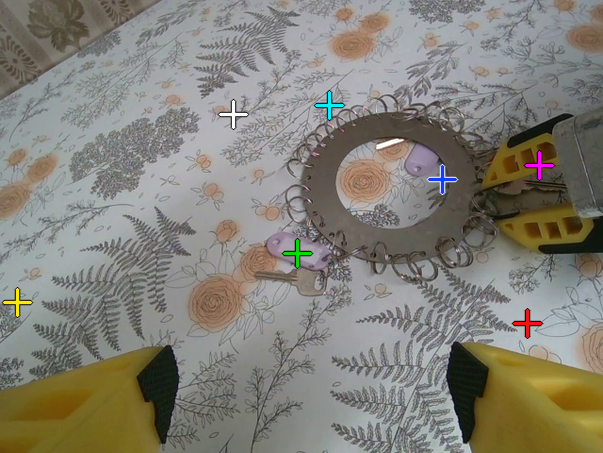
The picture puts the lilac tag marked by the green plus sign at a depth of 26.8 centimeters.
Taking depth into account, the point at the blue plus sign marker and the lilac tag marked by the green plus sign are 12.7 centimeters apart.
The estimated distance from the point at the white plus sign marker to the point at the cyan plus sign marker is 9.3 centimeters.
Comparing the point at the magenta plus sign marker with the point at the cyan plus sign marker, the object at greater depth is the point at the cyan plus sign marker.
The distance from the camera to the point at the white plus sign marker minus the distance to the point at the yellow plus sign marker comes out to 6.9 centimeters.
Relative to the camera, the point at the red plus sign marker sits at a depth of 22.6 centimeters.
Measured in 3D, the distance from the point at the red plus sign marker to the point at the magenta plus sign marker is 9.7 centimeters.
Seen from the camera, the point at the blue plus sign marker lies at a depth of 28.5 centimeters.
